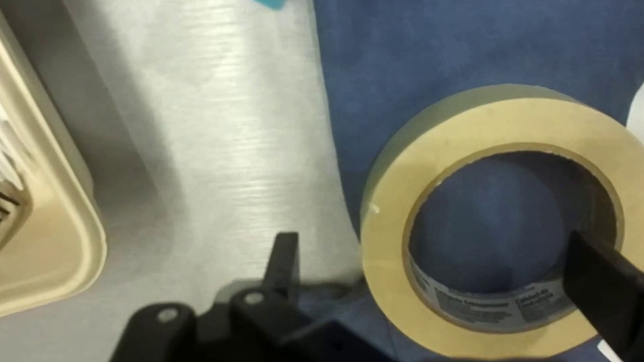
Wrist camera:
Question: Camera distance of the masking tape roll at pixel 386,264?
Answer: About 19.6 centimeters.

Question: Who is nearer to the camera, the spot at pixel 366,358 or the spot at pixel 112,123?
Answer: The spot at pixel 366,358.

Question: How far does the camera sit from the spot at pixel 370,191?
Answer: About 19.2 centimeters.

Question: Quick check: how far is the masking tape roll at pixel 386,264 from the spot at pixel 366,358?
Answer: About 10.9 centimeters.

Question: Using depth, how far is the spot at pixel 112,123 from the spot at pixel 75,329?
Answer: About 11.4 centimeters.

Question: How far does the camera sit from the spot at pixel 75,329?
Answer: About 25.2 centimeters.

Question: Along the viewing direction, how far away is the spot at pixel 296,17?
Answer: About 18.7 centimeters.

